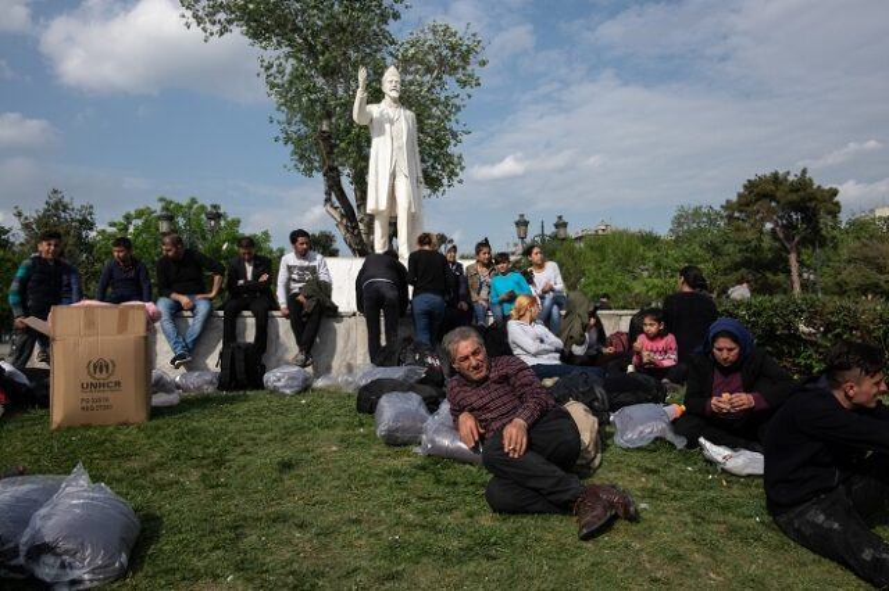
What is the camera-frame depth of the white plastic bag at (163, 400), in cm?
687.1
